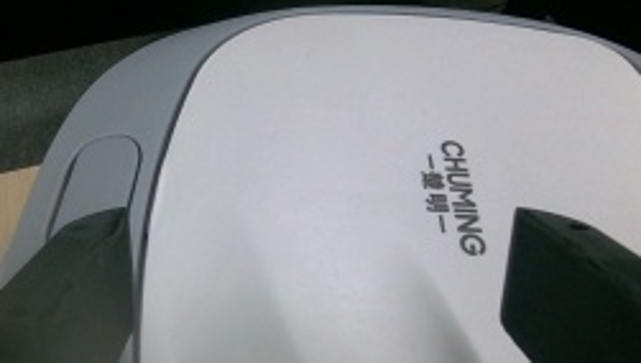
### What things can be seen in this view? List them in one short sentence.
A pale appliance-like object with rounded corners and printed lettering, two dark gripper fingers, a bit of light wood-coloured surface and a dark background are in view.

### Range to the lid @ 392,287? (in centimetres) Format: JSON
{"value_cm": 13.2}

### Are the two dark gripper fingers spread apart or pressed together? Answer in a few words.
Spread apart

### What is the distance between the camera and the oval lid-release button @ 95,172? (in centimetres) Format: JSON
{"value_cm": 14.8}

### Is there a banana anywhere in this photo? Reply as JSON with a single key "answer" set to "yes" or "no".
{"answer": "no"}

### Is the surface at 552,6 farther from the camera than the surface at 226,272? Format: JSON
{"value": true}

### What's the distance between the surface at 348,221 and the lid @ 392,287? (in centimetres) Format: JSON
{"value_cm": 2.1}

